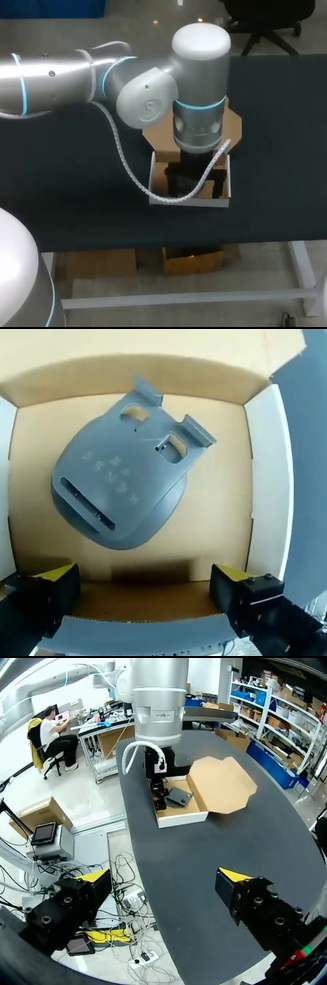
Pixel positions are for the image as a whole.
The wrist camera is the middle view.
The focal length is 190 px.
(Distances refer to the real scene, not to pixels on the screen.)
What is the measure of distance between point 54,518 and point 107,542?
4.3 centimetres

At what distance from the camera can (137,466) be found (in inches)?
4.17

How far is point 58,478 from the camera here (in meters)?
0.102

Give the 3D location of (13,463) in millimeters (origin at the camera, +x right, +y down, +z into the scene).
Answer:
(-120, -26, 111)

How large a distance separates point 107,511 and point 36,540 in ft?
0.216

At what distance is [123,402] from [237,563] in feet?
0.464

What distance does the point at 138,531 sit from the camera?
109 mm

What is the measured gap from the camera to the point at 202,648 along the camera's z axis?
0.417 ft

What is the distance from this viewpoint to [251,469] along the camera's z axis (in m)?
0.129

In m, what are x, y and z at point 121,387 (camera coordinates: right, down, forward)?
(-0.028, -0.075, 0.112)

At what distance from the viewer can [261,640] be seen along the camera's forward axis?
0.144ft

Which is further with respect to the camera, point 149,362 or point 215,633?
point 215,633

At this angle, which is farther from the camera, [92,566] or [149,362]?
[92,566]

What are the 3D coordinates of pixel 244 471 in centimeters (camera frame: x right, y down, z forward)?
(6.0, -1.6, 12.8)

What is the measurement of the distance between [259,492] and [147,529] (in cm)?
8.5

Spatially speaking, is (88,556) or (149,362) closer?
(149,362)

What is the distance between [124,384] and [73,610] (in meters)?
0.147

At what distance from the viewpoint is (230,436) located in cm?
12.7

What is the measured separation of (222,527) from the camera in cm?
12.5

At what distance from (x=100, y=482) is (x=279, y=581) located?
0.109 metres

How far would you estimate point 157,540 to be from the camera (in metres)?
0.120
